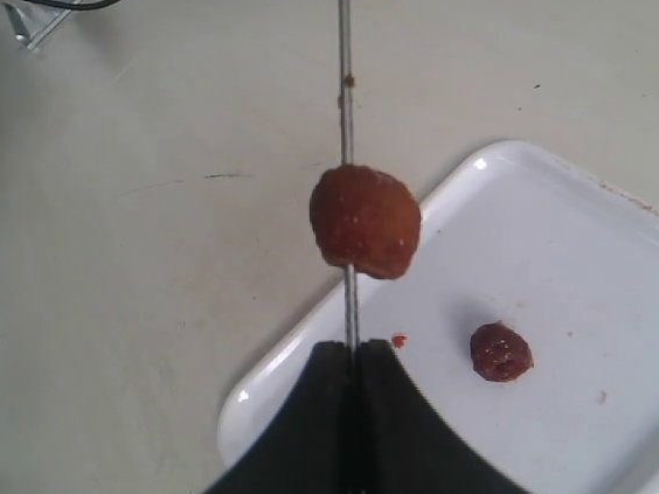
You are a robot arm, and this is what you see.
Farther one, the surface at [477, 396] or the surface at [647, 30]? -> the surface at [647, 30]
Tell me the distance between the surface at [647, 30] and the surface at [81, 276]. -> 50.9 centimeters
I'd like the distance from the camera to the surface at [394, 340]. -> 33.1 centimeters
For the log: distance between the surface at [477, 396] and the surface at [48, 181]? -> 62.5 centimeters
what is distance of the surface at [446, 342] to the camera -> 31.2 centimeters
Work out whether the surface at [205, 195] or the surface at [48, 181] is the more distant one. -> the surface at [48, 181]
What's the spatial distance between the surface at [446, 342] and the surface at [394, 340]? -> 3.2 centimeters
